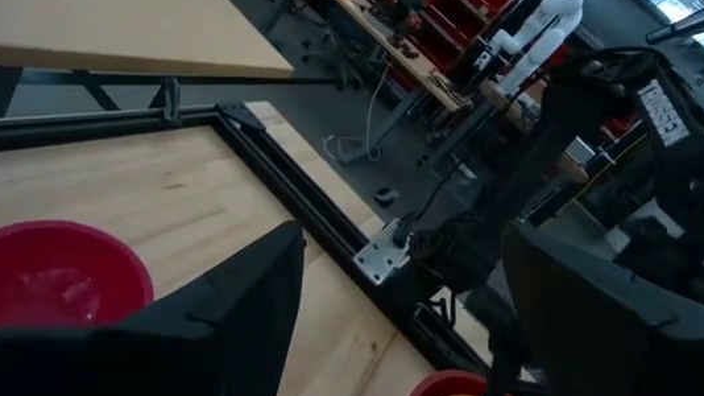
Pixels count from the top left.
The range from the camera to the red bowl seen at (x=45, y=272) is 30.0 cm.
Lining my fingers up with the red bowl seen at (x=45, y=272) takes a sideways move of 24.5 cm to the left.
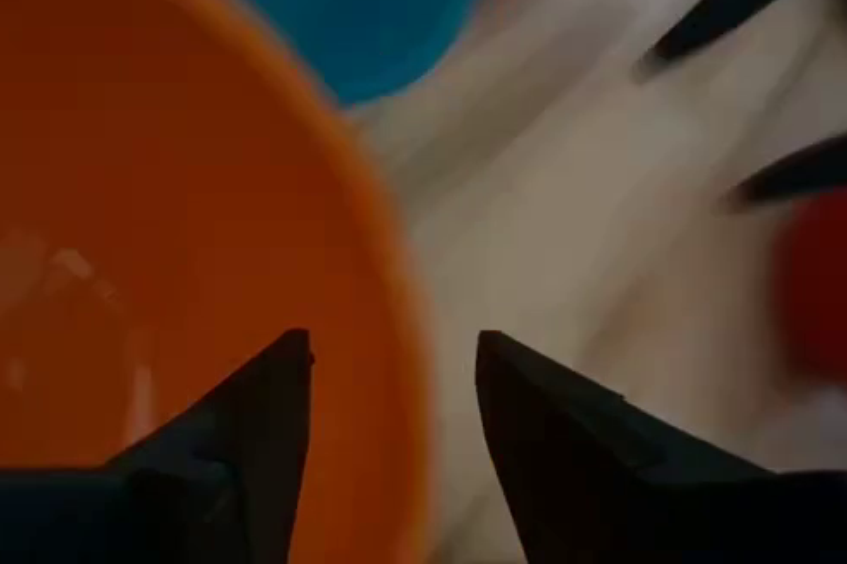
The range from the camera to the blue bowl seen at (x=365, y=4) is 21.5 cm.
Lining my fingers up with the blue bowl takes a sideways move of 0.7 cm to the left.
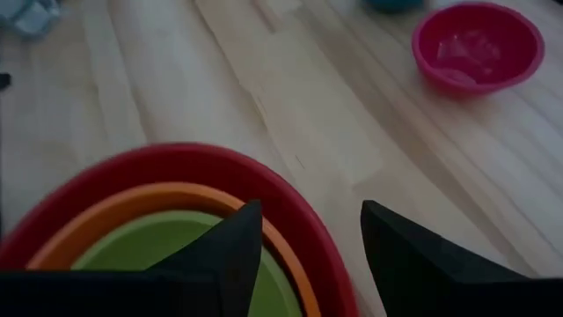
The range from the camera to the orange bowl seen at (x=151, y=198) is 21.8 cm.
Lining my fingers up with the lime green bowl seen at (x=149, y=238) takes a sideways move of 11.5 cm to the left.
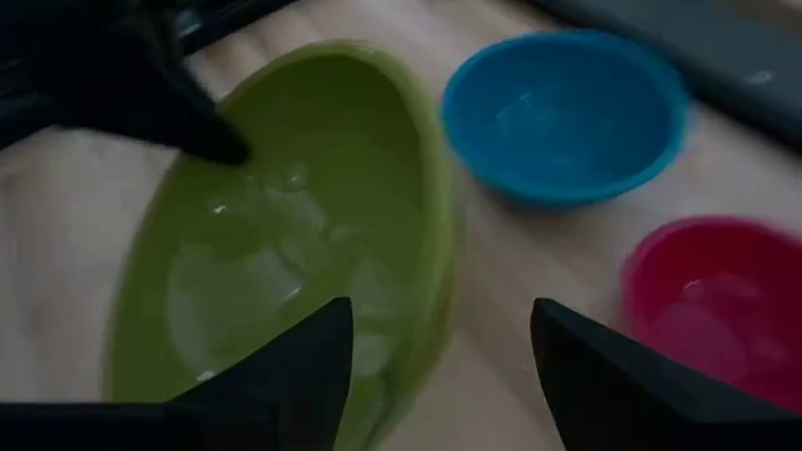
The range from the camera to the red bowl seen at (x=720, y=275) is 24.9 cm.
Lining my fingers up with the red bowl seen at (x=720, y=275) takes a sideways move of 17.8 cm to the right.
